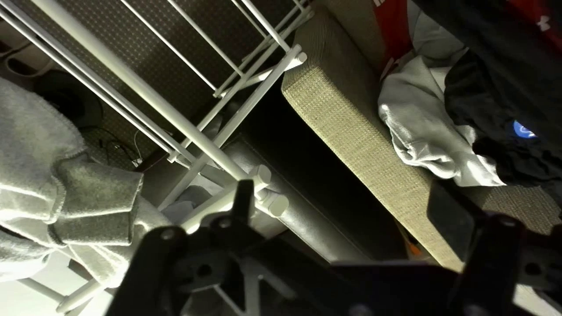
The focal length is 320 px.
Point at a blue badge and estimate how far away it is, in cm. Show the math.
Location: (524, 133)
Opposite edges: (513, 125), (531, 138)
Apparent span = sqrt((531 - 513)^2 + (138 - 125)^2) = 22 px
Real span ≈ 3.5 cm
Depth = focal length * real span / apparent span = 320 * 3.5 / 22 = 50.9 cm
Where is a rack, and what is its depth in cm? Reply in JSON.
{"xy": [272, 203], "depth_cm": 25.3}
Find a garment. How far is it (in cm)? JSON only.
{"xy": [432, 143], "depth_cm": 61.6}
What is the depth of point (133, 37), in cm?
122.7
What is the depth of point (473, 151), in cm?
64.8
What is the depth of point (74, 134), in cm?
24.7
